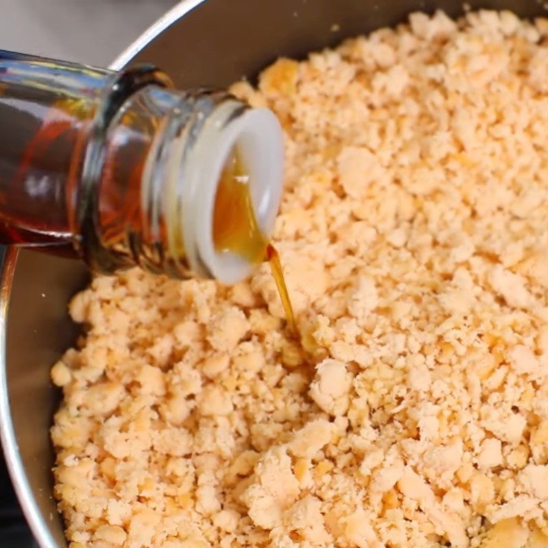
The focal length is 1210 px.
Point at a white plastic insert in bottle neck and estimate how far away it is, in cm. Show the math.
Location: (208, 174)
Endpoints: (209, 277), (248, 108)
Size in pixels = √((248 - 209)² + (277 - 108)²) = 173 px
Real size ≈ 2.5 cm
Depth = focal length × real size / size in pixels = 1210 × 2.5 / 173 = 17.5 cm
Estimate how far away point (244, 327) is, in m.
0.21
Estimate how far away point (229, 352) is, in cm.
21.1
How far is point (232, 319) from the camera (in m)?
0.21
